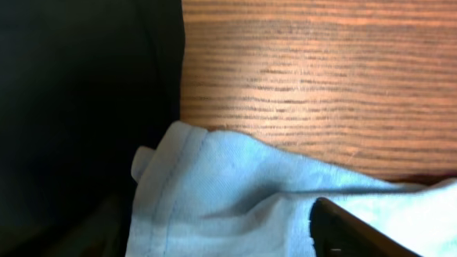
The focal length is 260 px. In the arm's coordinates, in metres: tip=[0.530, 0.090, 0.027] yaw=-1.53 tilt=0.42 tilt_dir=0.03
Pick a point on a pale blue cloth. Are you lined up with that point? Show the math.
Pale blue cloth: at (228, 190)
Where the gripper would land: (214, 193)
Offset right in the picture ≈ 0.006 m
Offset up in the picture ≈ 0.001 m
Picture right, in the arm's axes = (cos(yaw), sin(yaw)) = (cos(-1.53), sin(-1.53)) = (0.041, -0.999)
Picture up, in the arm's axes = (-sin(yaw), cos(yaw)) = (0.999, 0.041)
Move = offset right × picture right + offset up × picture up = 0.006 × (0.041, -0.999) + 0.001 × (0.999, 0.041) = (0.001, -0.006) m
Goal = tip + move = (0.530, 0.090) + (0.001, -0.006) = (0.531, 0.084) m
Length of the move = √(0.001² + (-0.006)²) = 0.006 m
Lined up (within 0.02 m)? 0.006 < 0.02, so yes
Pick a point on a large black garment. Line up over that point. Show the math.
Large black garment: at (76, 36)
Where the gripper would land: (214, 193)
Offset right in the picture ≈ -0.062 m
Offset up in the picture ≈ 0.068 m
Picture right, in the arm's axes = (cos(yaw), sin(yaw)) = (cos(-1.53), sin(-1.53)) = (0.041, -0.999)
Picture up, in the arm's axes = (-sin(yaw), cos(yaw)) = (0.999, 0.041)
Move = offset right × picture right + offset up × picture up = -0.062 × (0.041, -0.999) + 0.068 × (0.999, 0.041) = (0.065, 0.065) m
Goal = tip + move = (0.530, 0.090) + (0.065, 0.065) = (0.595, 0.155) m
Length of the move = √(0.065² + 0.065²) = 0.092 m
Lined up to begin with (within 0.02 m)? 0.092 ≥ 0.02, so no
